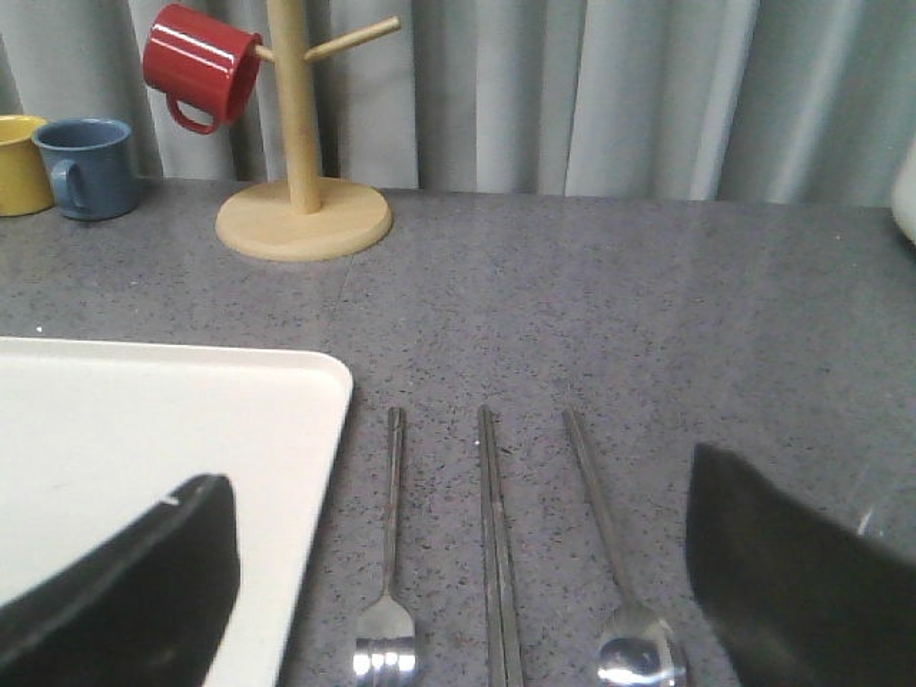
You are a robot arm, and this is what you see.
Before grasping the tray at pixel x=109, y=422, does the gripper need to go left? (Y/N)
Y

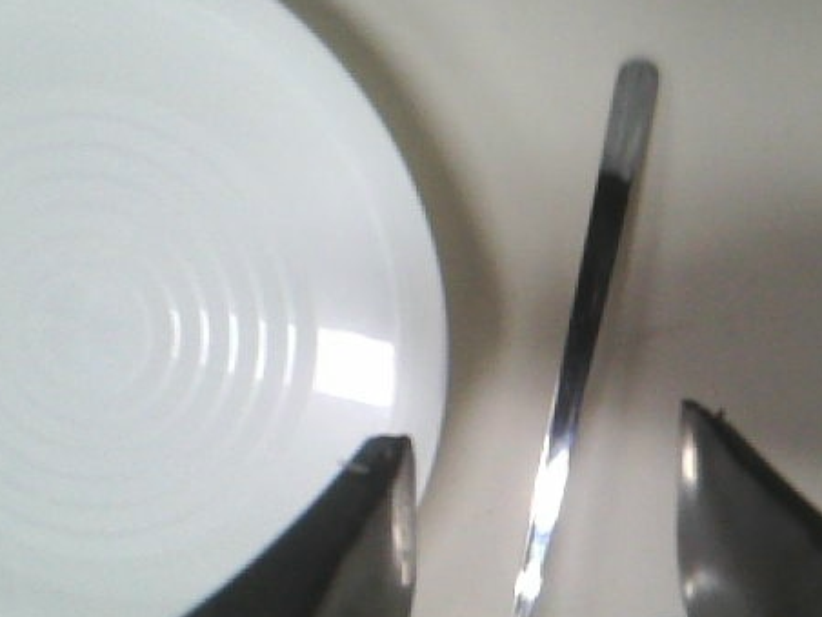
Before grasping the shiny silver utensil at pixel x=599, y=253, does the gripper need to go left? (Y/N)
N

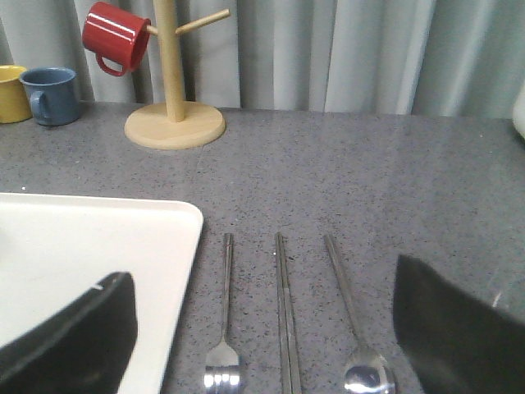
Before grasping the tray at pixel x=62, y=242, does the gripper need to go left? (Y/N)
Y

